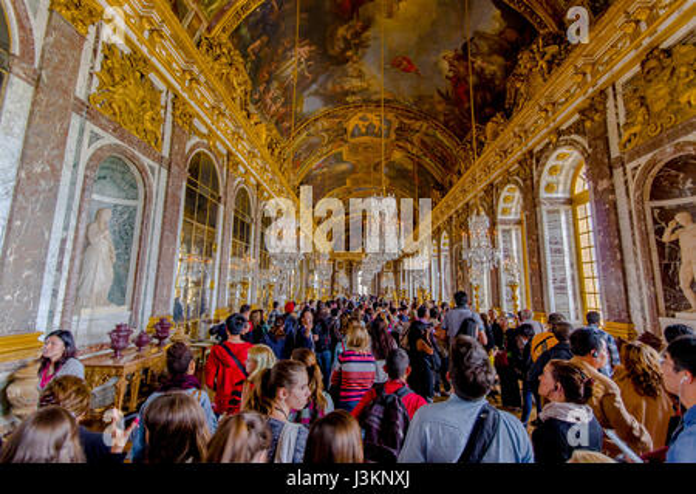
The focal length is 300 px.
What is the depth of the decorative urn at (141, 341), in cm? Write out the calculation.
Opposite edges: (136, 350), (151, 336)
True size ≈ 30.3 cm
Apparent size = sqrt((151 - 136)^2 + (350 - 336)^2) = 21 px
Depth = focal length * true size / apparent size = 300 * 30.3 / 21 = 432.9 cm
